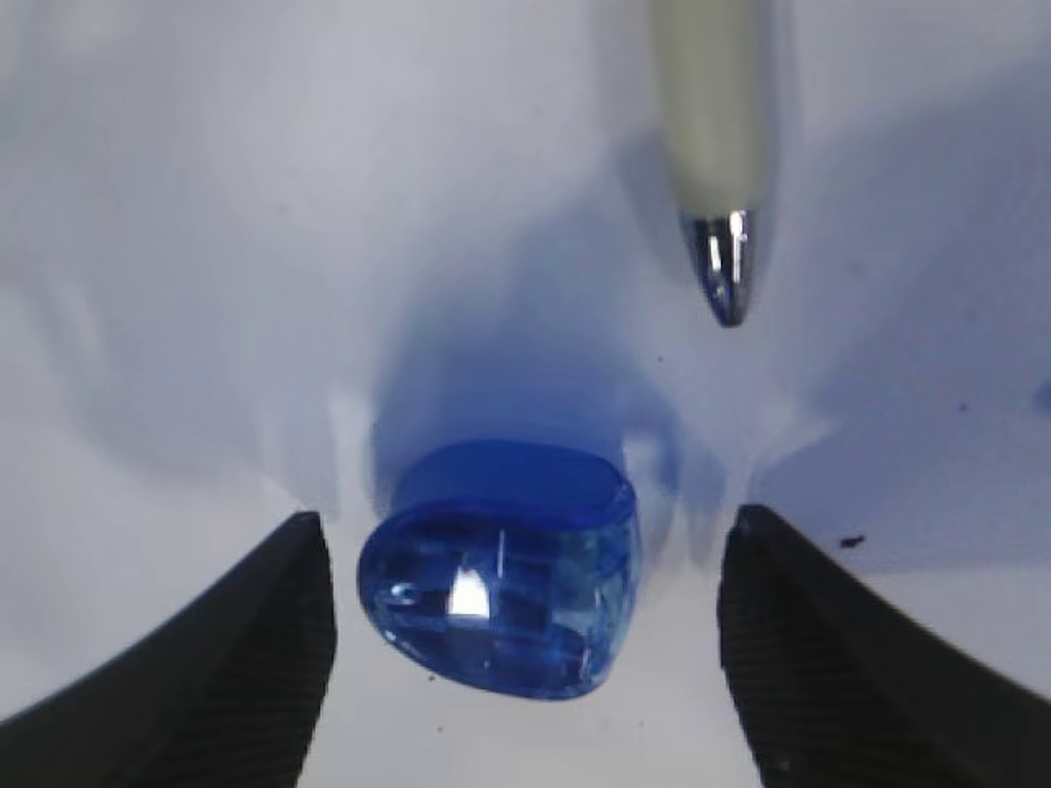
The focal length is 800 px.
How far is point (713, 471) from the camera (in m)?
0.122
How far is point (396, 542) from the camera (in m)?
0.113
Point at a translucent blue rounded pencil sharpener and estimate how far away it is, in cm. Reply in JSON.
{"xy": [498, 575], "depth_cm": 11.2}
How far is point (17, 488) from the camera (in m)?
0.149
